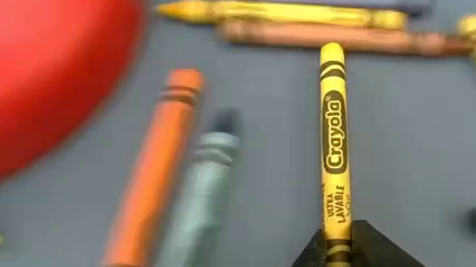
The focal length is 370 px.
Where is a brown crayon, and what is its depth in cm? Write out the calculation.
Position in the image: (241, 30)
Endpoints: (218, 29), (471, 47)
Apparent size = sqrt((471 - 218)^2 + (47 - 29)^2) = 254 px
Real size: about 9.2 cm
Distance = focal length * real size / apparent size = 370 * 9.2 / 254 = 13.4 cm
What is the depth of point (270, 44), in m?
0.134
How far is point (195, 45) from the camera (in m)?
0.136
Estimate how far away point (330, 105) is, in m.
0.115
